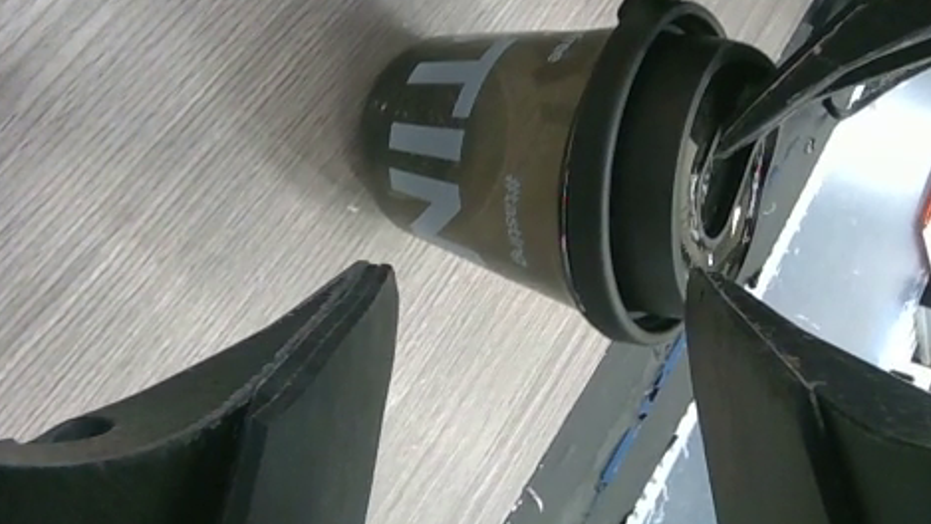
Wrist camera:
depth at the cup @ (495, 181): 19.2 cm
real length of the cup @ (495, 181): 11.3 cm
